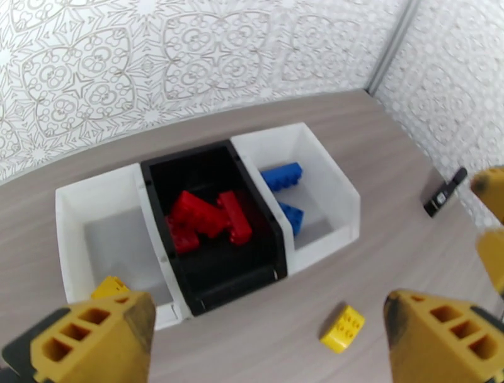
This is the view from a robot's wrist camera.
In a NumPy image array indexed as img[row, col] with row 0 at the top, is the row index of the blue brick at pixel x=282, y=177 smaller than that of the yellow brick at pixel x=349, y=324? yes
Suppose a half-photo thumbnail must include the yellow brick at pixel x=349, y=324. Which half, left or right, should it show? right
